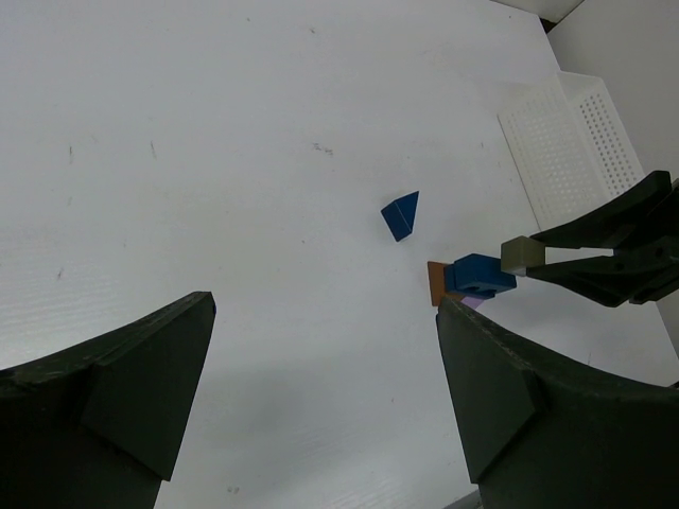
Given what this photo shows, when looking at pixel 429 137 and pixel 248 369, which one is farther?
pixel 429 137

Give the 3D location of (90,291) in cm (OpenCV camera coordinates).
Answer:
(-19.1, 2.5, 31.8)

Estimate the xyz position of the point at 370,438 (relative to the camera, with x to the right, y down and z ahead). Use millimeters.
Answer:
(29, 167, 385)

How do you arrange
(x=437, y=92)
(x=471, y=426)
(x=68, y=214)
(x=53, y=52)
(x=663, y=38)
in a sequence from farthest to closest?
(x=663, y=38) → (x=437, y=92) → (x=53, y=52) → (x=68, y=214) → (x=471, y=426)

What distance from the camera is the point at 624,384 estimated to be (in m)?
0.072

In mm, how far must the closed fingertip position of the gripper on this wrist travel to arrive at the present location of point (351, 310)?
270

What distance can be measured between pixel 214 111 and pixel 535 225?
17.87 inches

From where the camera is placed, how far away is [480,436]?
0.343 ft

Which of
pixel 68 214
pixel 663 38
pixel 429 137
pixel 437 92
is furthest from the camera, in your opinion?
pixel 663 38

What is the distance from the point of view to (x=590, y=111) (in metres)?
0.625

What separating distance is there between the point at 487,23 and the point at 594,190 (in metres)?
0.370

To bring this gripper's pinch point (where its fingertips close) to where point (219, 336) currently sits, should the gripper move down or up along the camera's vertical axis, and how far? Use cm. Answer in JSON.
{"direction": "down", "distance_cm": 4.9}

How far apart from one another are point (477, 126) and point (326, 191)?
29.2cm

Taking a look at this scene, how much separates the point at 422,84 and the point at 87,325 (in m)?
0.498

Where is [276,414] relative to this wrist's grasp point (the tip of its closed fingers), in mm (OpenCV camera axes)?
(-48, 116, 204)

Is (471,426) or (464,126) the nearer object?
(471,426)

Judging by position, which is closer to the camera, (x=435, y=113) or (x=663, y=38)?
(x=435, y=113)

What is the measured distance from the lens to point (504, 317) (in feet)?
1.677

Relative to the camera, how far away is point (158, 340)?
10.6 cm

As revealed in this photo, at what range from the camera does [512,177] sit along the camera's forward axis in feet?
1.982

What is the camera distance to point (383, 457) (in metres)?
0.386

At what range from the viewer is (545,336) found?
0.534 metres

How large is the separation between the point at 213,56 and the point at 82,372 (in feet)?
1.424

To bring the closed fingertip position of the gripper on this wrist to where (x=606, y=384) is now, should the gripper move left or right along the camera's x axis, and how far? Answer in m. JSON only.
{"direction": "right", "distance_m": 0.052}

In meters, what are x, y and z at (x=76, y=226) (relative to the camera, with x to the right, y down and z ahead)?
(-0.208, -0.025, 0.327)

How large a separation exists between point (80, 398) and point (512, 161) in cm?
64.4

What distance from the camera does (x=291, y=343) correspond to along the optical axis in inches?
14.88
